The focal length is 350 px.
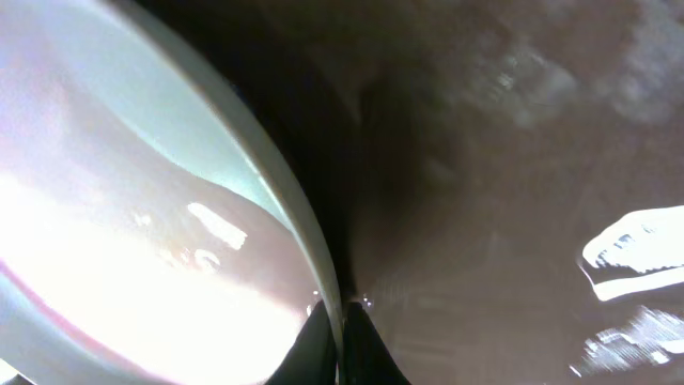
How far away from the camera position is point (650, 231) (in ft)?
0.22

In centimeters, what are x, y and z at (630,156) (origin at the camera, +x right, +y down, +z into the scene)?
(5.2, -0.6, 6.1)

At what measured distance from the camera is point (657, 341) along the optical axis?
0.251 ft

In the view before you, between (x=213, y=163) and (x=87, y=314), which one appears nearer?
(x=213, y=163)

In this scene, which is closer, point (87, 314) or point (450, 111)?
point (450, 111)

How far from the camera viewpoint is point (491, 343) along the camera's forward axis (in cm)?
9.1

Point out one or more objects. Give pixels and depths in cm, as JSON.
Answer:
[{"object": "tray", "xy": [513, 160], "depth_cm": 6.7}]

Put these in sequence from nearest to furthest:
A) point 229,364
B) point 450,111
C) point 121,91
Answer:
point 450,111
point 121,91
point 229,364

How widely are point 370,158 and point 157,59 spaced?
0.177 ft

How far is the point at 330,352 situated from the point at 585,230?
0.06m

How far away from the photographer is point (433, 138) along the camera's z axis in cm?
7.0

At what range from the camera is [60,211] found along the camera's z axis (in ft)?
0.40

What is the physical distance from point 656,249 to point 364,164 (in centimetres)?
6.0

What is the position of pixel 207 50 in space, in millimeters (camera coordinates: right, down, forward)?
(-29, -31, 77)

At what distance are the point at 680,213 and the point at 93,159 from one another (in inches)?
5.63

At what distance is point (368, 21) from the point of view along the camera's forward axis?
6.4 cm

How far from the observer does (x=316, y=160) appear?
81mm

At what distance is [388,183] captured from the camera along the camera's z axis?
78 mm
